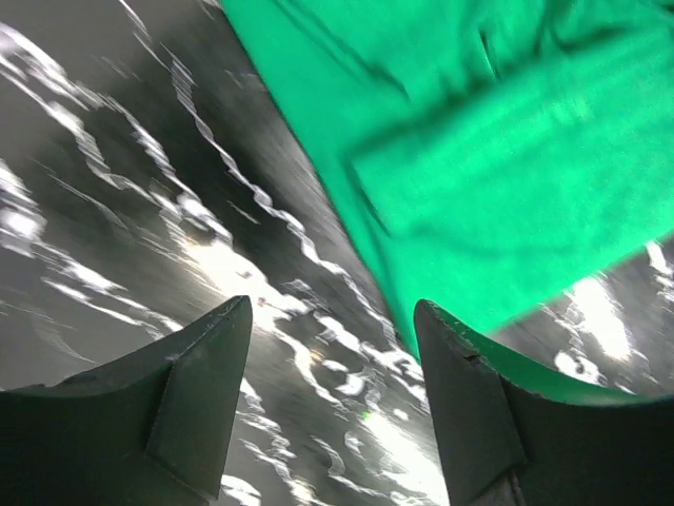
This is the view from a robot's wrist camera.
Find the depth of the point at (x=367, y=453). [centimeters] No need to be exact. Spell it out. thirty centimetres
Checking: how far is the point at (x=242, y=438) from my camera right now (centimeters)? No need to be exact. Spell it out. twenty-seven centimetres
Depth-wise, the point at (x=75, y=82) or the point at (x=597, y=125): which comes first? the point at (x=75, y=82)
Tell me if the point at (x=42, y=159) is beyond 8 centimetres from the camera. yep
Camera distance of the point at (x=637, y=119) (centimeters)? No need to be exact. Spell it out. twenty-five centimetres
